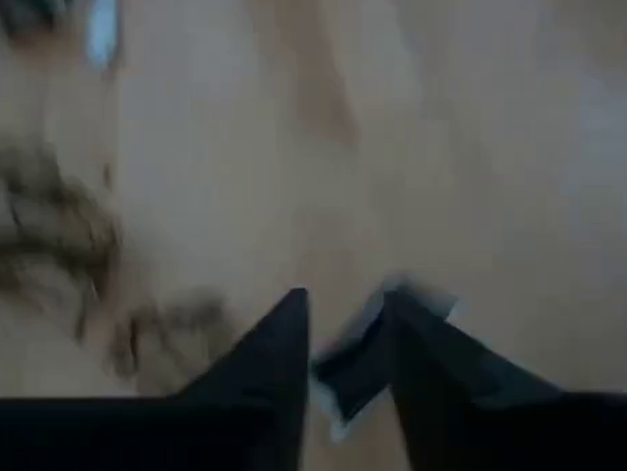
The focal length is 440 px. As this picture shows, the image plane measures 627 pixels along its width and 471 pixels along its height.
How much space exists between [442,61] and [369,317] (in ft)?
0.525

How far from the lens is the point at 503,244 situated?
0.676 ft

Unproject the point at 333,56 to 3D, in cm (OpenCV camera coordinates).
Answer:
(1.3, -11.0, 26.3)

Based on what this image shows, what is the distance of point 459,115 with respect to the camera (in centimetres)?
23.9

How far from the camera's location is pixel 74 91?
267mm

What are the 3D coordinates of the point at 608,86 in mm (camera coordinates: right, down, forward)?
(163, -82, 236)

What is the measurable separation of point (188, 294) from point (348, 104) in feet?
0.454

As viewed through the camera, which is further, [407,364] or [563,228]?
[563,228]

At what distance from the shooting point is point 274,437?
58 millimetres

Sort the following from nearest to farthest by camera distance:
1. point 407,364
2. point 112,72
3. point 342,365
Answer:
point 407,364, point 342,365, point 112,72

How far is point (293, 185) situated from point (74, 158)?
130 mm

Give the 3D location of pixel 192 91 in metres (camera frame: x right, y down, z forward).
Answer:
(-0.074, -0.088, 0.260)

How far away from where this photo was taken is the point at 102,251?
0.704 ft

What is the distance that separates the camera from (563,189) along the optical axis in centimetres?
21.5

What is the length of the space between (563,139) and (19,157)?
0.305 m

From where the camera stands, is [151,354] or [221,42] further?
[221,42]

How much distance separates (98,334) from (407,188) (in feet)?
0.554

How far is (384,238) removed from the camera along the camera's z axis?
0.213 m

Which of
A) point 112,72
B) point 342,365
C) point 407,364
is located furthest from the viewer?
point 112,72

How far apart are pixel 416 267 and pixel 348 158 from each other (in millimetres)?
70

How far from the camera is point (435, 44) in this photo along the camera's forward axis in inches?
10.23

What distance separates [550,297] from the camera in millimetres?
194

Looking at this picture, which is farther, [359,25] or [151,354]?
[359,25]
